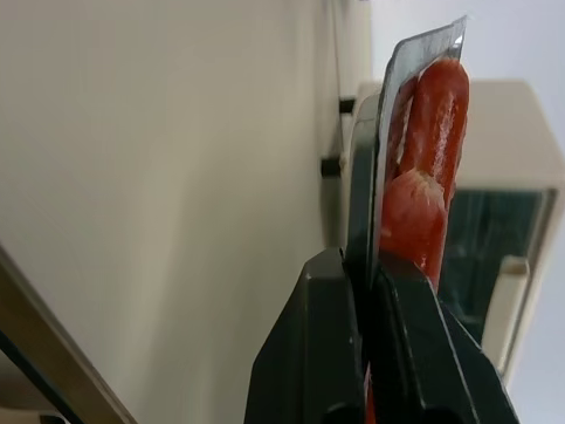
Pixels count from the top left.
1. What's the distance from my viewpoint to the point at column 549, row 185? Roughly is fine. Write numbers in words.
Thirty-four centimetres
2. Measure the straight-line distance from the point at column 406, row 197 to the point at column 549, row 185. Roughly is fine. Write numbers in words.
Twenty-nine centimetres
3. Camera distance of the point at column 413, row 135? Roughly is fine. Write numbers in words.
Twelve centimetres
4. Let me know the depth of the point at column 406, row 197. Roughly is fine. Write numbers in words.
Ten centimetres
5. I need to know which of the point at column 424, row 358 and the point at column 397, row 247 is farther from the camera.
The point at column 397, row 247
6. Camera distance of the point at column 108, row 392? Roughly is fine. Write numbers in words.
Twelve centimetres
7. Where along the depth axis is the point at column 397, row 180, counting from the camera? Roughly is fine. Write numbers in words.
Eleven centimetres
